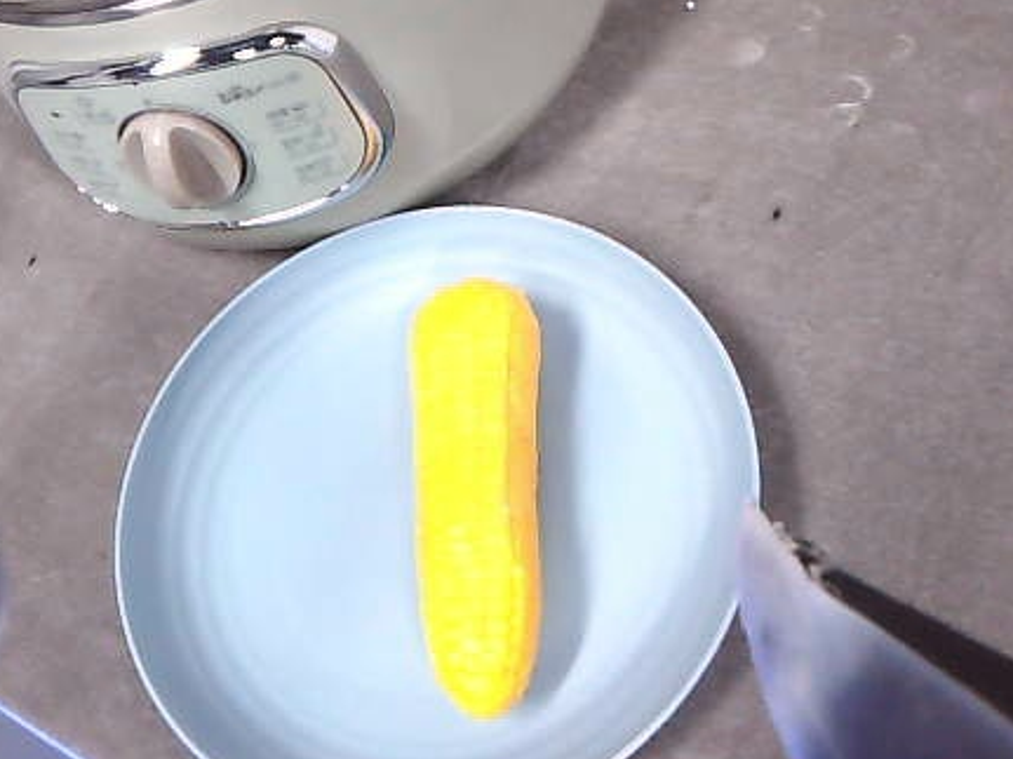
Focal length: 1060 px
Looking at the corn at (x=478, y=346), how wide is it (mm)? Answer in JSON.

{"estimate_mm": 34}

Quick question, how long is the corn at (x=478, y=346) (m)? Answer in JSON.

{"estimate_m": 0.128}

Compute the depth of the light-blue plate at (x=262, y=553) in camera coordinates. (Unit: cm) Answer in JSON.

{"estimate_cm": 35.0}

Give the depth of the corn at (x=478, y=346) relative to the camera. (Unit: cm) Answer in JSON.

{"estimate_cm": 32.0}

